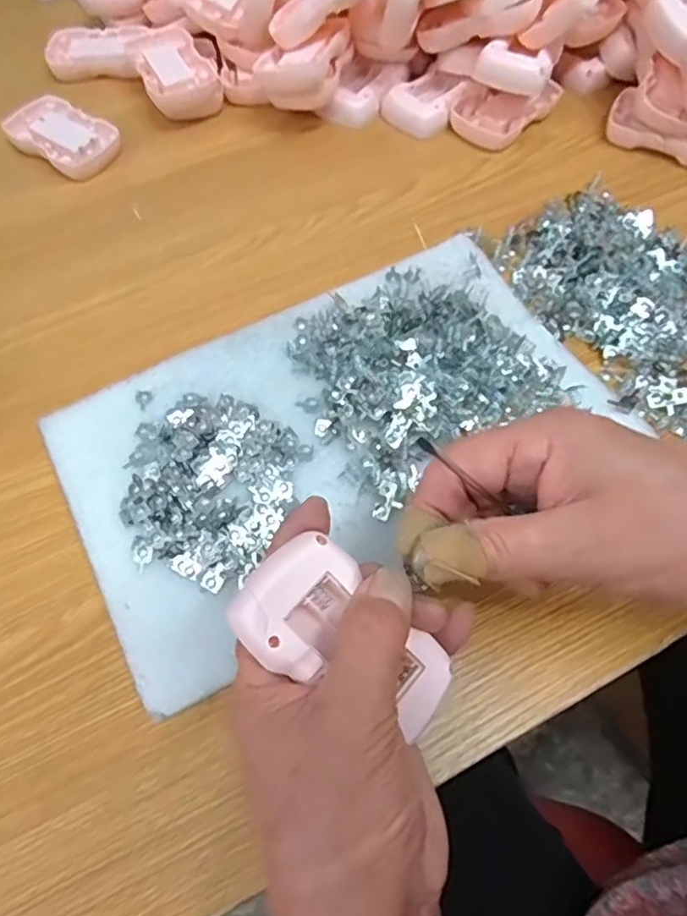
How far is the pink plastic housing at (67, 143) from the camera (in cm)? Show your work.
Edges: (16, 109), (110, 163)
Physical size ≈ 8.4 cm
Apparent size = sqrt((110 - 16)^2 + (163 - 109)^2) = 108 px
Focal length ≈ 600 px
Depth = focal length * physical size / apparent size = 600 * 8.4 / 108 = 46.7 cm
